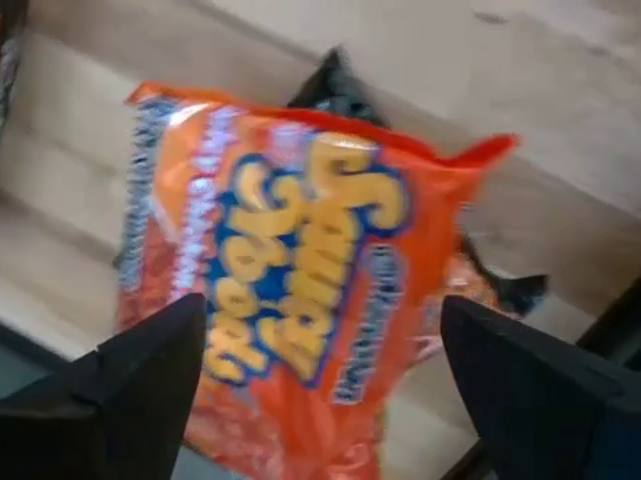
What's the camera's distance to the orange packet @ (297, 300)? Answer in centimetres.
13.0 centimetres.
